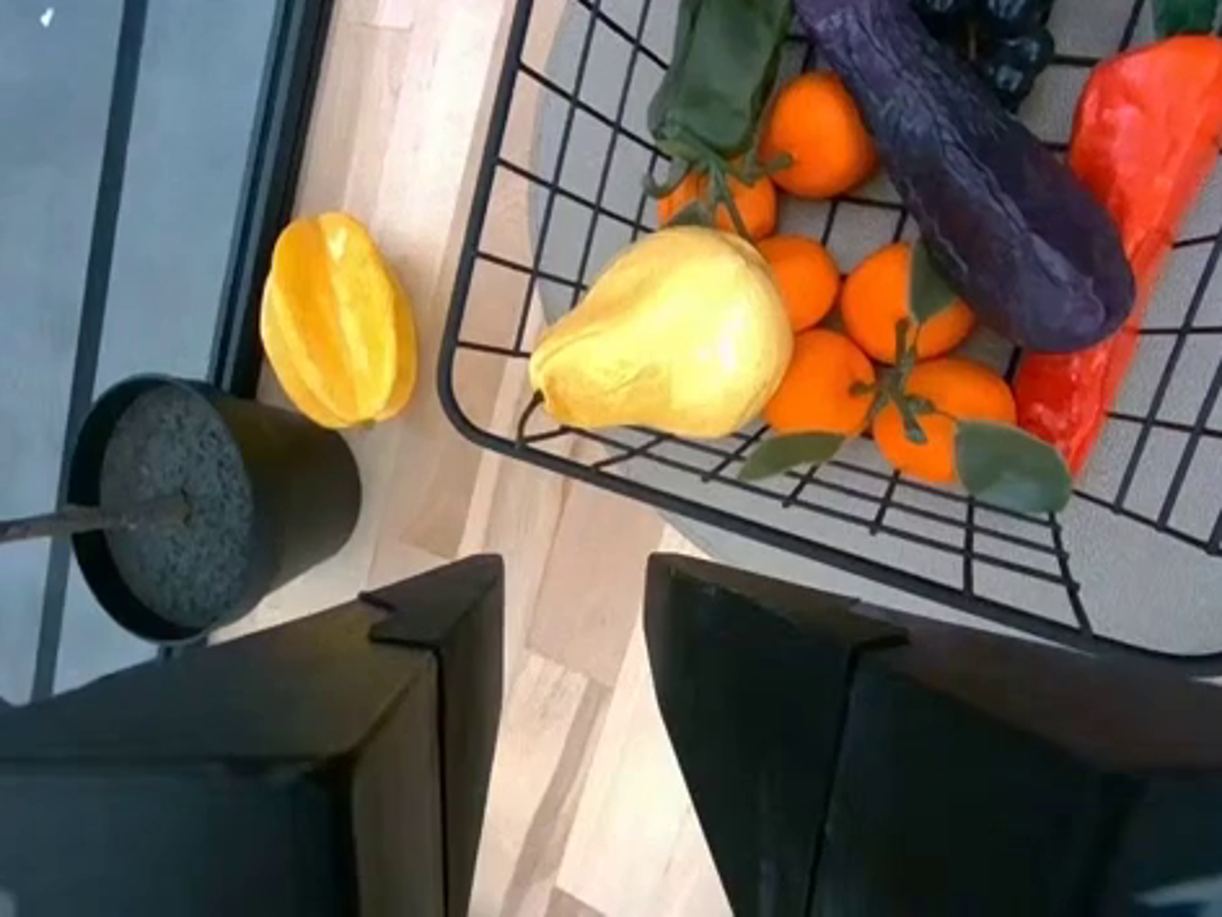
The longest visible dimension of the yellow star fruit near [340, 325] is 107 mm.
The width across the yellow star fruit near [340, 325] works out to 72 mm.
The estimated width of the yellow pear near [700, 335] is 82 mm.
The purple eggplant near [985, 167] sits 266 mm from the camera.
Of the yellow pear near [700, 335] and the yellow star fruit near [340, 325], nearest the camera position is the yellow pear.
